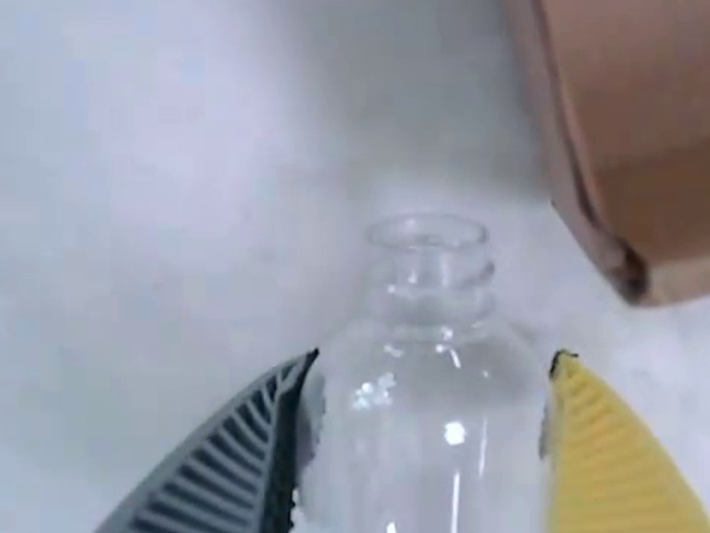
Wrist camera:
Estimate the extra distance from the camera to pixel [12, 244] compared with the cardboard box near [659, 95].
Answer:
about 2.8cm
depth from camera for pixel [176, 205]
Answer:
about 12.9cm
Check if pixel [269, 443] is closer to camera than pixel [118, 455]. Reply YES or NO.
Answer:
YES
Report the depth value at pixel [298, 334].
Answer:
about 13.2cm
Find the depth of pixel [415, 372].
Answer:
about 12.9cm
